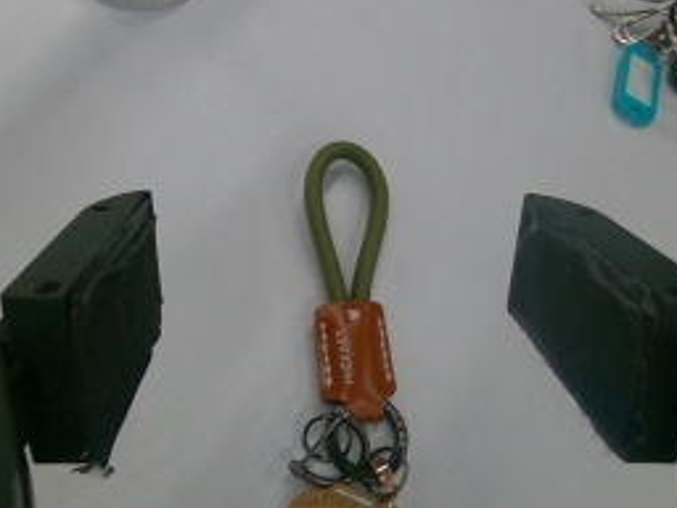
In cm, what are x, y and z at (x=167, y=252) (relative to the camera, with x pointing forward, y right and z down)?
(20.7, -6.3, -0.1)

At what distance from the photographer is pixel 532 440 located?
8.21 inches

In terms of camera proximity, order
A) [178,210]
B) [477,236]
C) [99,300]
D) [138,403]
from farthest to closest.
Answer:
[477,236]
[178,210]
[138,403]
[99,300]

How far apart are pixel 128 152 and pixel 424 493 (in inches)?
6.47

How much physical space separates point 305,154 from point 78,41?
10.8 centimetres

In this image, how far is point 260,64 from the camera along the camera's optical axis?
245 mm

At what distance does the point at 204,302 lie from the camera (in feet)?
0.67

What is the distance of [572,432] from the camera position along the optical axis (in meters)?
0.21

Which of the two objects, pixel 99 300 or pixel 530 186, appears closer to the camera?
pixel 99 300

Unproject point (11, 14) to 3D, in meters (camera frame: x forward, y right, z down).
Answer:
(0.232, -0.139, -0.102)

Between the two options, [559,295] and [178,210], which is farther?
[178,210]

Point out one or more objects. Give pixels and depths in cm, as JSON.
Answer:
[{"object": "green-loop keychain", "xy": [345, 321], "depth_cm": 19.7}]

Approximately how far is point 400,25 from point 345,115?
60 mm

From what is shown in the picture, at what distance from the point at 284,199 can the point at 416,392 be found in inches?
3.44

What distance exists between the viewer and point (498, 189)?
0.803 feet

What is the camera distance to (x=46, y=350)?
0.234 ft

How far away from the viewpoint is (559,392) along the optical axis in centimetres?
21.7

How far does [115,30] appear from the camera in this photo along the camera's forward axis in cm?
23.8
